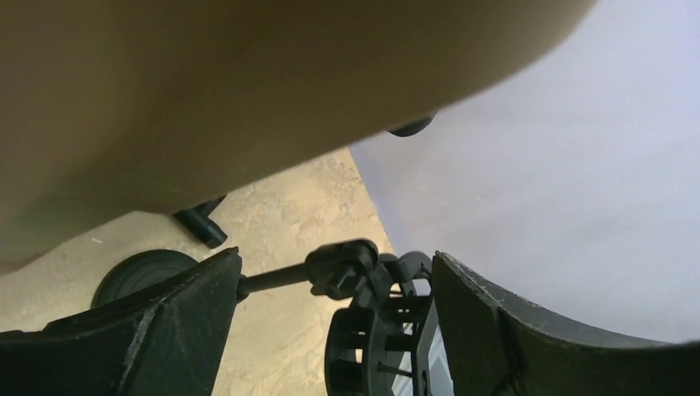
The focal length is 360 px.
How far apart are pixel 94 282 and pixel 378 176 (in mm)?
470

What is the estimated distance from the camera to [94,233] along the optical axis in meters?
0.321

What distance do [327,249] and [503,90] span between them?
0.455 metres

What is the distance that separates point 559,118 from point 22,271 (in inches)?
24.46

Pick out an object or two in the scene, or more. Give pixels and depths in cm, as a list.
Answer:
- clip [376,329]: 16.9 cm

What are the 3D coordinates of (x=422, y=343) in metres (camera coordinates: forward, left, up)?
(0.172, -0.032, -0.069)

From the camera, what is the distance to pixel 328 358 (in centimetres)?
17.7

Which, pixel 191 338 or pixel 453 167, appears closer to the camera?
pixel 191 338

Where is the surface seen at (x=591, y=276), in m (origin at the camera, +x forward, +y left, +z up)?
(0.533, -0.358, -0.115)

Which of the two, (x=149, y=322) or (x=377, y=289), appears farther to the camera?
(x=377, y=289)

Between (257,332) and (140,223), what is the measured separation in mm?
176

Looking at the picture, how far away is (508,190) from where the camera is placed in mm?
566

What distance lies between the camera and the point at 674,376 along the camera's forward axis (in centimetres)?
4.2

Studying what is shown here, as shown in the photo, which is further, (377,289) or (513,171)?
(513,171)

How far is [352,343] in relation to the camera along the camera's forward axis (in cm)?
17.6

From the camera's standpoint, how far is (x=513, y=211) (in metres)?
0.571

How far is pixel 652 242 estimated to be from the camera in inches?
18.96

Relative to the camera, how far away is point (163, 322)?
87mm
